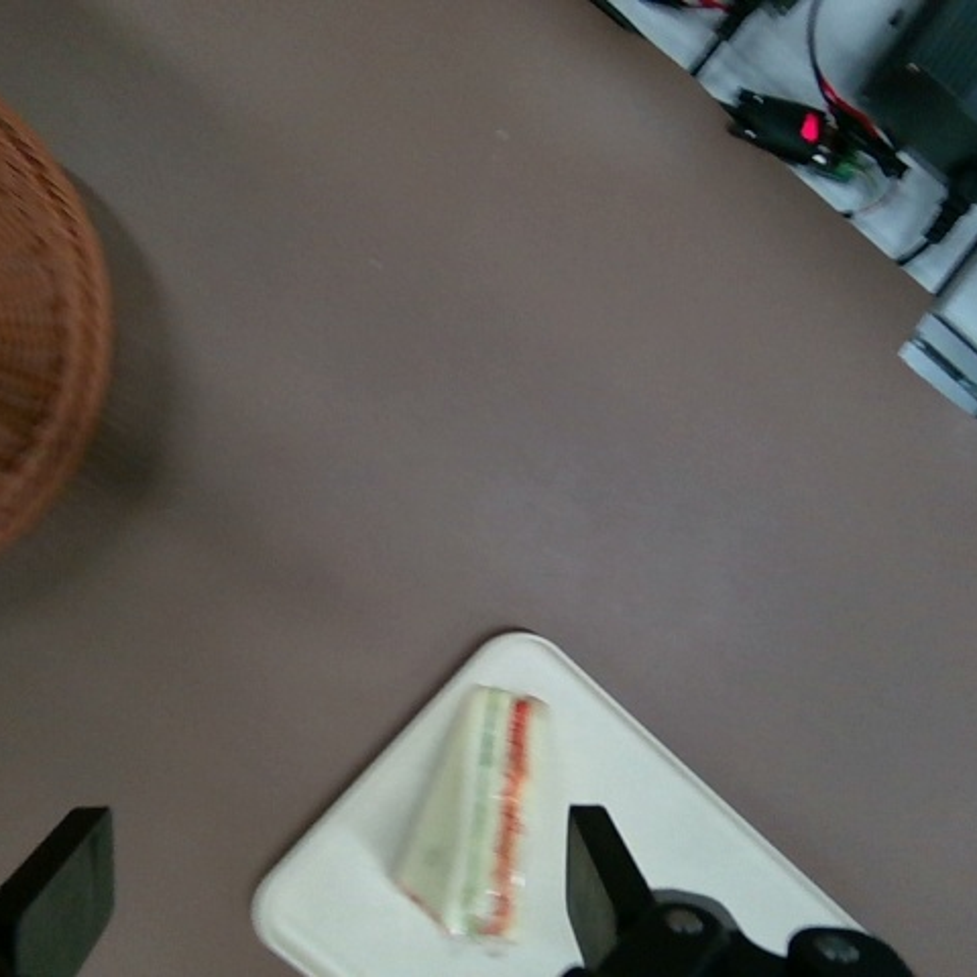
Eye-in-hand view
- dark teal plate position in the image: no dark teal plate in view
- sandwich pixel: (x=477, y=819)
- pixel of the beige tray: (x=638, y=784)
